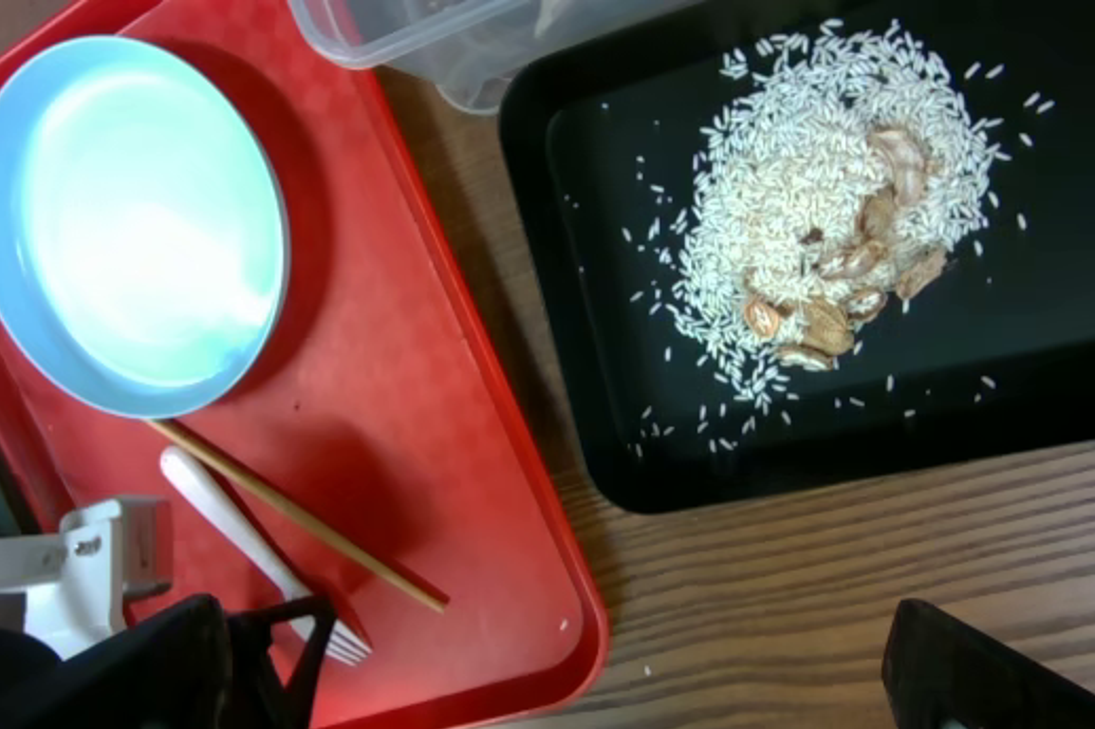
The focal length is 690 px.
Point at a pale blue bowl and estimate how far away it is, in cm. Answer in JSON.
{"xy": [127, 208], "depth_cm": 34.9}
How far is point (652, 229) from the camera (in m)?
0.30
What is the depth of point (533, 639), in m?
0.35
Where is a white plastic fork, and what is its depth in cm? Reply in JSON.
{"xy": [189, 476], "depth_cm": 36.8}
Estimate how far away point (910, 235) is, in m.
0.27
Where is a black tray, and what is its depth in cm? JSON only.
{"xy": [1085, 315], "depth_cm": 26.5}
